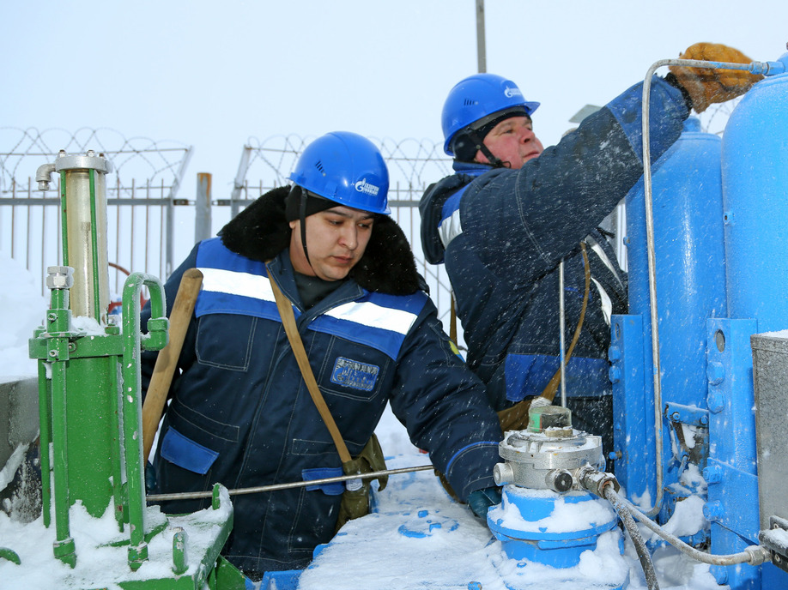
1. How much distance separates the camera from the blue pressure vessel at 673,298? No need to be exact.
2.08 m
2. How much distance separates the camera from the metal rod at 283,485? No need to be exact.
2.36 m
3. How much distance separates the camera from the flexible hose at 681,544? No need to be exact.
1.53 m
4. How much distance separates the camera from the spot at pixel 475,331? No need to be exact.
2.78 m
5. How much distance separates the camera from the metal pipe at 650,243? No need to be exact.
1.85 m
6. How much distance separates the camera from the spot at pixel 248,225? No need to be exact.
2.69 m
